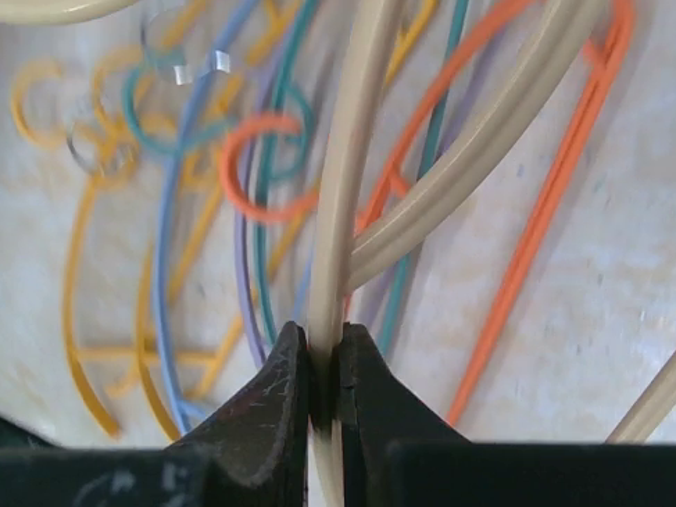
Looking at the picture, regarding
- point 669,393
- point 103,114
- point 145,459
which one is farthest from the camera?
point 103,114

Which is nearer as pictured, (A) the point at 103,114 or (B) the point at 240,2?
(B) the point at 240,2

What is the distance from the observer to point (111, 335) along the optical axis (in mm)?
461

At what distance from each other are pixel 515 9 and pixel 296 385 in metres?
0.304

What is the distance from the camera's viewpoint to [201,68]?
0.416 m

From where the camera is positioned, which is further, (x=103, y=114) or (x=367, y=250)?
(x=103, y=114)

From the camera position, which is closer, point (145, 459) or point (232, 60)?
point (145, 459)

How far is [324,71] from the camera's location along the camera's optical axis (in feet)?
1.268

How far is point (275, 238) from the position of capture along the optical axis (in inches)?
16.03

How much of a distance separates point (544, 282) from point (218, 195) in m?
0.222

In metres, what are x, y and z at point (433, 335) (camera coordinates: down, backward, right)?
(0.051, -0.376, 0.060)

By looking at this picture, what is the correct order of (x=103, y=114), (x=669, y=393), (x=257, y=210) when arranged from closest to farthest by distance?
(x=669, y=393) < (x=257, y=210) < (x=103, y=114)

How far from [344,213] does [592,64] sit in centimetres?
27.1

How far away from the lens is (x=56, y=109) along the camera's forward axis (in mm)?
463

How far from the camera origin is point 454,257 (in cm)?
36.8

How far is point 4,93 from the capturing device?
1.569 ft

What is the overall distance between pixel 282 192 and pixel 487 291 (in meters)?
0.148

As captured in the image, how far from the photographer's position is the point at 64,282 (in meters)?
0.473

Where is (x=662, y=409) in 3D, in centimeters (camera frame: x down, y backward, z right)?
(8.8, -33.3, 18.4)

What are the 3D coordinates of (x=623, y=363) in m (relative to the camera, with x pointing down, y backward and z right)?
(0.063, -0.339, 0.164)

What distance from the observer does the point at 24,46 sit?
18.43 inches

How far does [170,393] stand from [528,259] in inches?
10.14

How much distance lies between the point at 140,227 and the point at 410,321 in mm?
211
